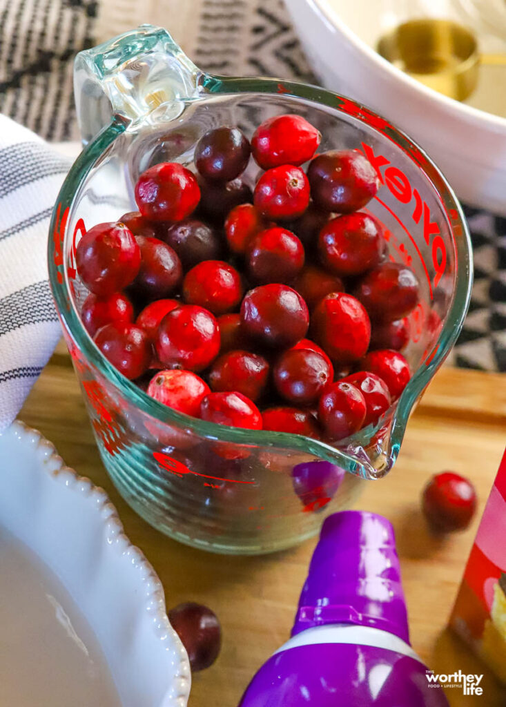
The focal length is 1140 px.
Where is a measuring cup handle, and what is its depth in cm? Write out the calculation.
Location: (130, 79)
Edge pixels: (76, 102), (185, 54)
Size in the image = √((185 − 76)² + (102 − 54)²) = 119 px
True size ≈ 3.3 cm
Depth = focal length × true size ÷ size in the image = 1140 × 3.3 ÷ 119 = 31.6 cm
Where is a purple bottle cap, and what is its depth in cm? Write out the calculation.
Location: (354, 577)
Edge pixels: (351, 622), (358, 510)
Size in the image = √((358 − 351)² + (622 − 510)²) = 112 px
True size ≈ 2.9 cm
Depth = focal length × true size ÷ size in the image = 1140 × 2.9 ÷ 112 = 29.5 cm
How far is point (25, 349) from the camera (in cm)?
33.3
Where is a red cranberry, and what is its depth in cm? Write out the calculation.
Location: (108, 258)
Edge pixels: (99, 296), (115, 224)
Size in the image = √((115 − 99)² + (296 − 224)²) = 74 px
True size ≈ 1.9 cm
Depth = focal length × true size ÷ size in the image = 1140 × 1.9 ÷ 74 = 29.3 cm
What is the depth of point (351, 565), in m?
0.299
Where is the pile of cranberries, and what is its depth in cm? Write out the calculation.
Location: (255, 287)
Edge pixels: (99, 225), (407, 363)
Size in the image = √((407 − 99)² + (363 − 225)²) = 338 px
True size ≈ 9.1 cm
Depth = focal length × true size ÷ size in the image = 1140 × 9.1 ÷ 338 = 30.7 cm
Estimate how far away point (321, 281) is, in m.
0.316
